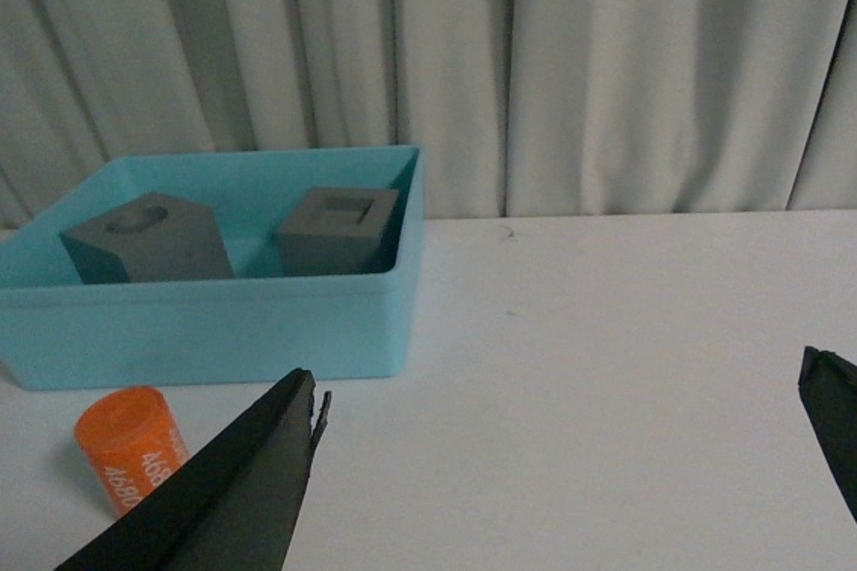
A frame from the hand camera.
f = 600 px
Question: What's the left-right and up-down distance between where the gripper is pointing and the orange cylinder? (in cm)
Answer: left 20.4 centimetres, down 19.0 centimetres

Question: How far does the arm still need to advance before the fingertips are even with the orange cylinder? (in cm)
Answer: 15.2 centimetres

